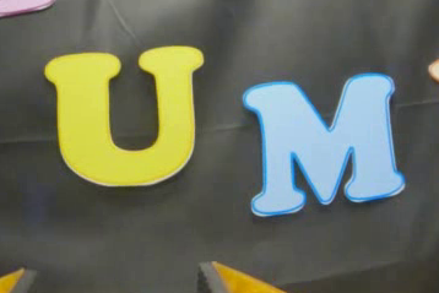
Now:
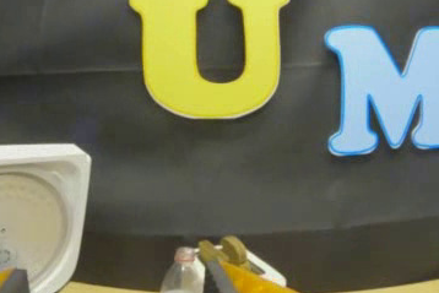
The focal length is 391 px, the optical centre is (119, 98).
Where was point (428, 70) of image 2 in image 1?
[359, 121]
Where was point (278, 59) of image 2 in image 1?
[194, 124]
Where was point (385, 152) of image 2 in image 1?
[315, 209]
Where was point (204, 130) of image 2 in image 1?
[122, 197]
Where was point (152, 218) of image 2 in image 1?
[76, 281]
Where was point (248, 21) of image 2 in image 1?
[161, 87]
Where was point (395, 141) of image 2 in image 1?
[326, 197]
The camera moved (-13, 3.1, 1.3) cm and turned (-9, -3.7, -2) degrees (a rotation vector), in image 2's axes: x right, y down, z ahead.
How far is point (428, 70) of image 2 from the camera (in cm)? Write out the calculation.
In image 1: (359, 121)
Lens distortion: too large to triangulate
Depth ~ 66.5 cm
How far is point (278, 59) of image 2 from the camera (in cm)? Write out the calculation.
In image 1: (194, 124)
Lens distortion: too large to triangulate
Depth ~ 77.6 cm
